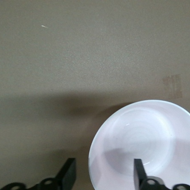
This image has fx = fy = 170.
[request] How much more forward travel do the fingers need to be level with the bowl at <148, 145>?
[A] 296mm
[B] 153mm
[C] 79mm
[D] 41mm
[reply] D
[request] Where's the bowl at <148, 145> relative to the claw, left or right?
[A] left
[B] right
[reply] B
